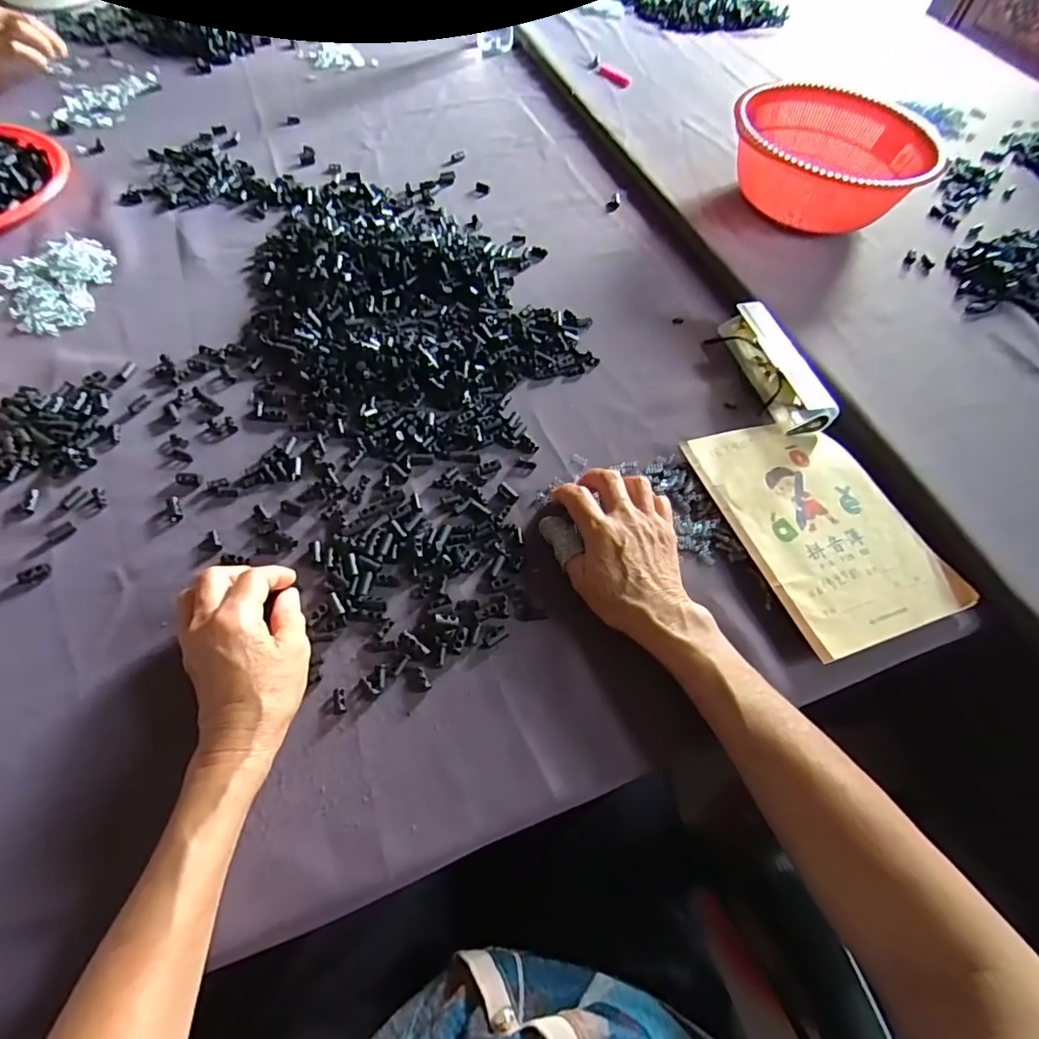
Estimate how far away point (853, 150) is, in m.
0.622
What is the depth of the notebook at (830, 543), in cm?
45.0
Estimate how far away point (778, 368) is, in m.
0.511
